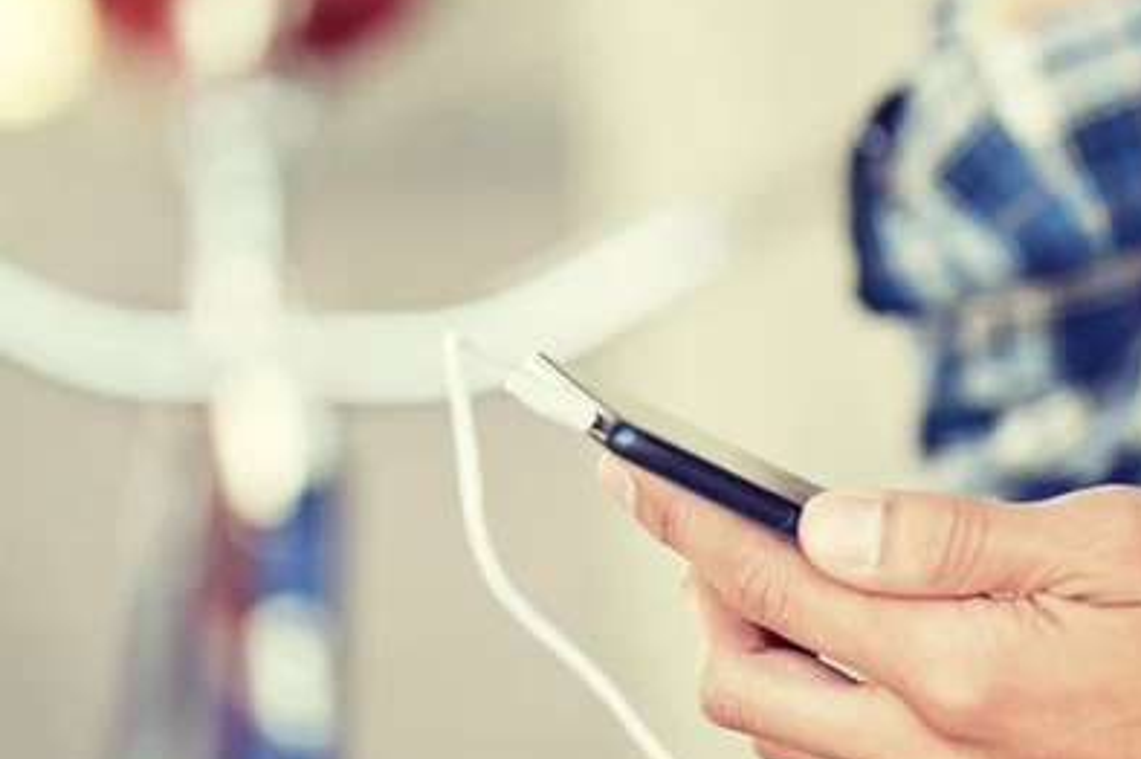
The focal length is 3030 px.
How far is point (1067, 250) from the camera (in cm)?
86.9
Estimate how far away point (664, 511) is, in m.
0.60
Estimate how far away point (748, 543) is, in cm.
59.1
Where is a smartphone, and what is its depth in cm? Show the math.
Position in the image: (690, 456)
Endpoints: (540, 375), (800, 517)
Size in pixels = √((800 - 540)² + (517 - 375)²) = 296 px
Actual size ≈ 5.7 cm
Depth = focal length × actual size / size in pixels = 3030 × 5.7 / 296 = 58.3 cm
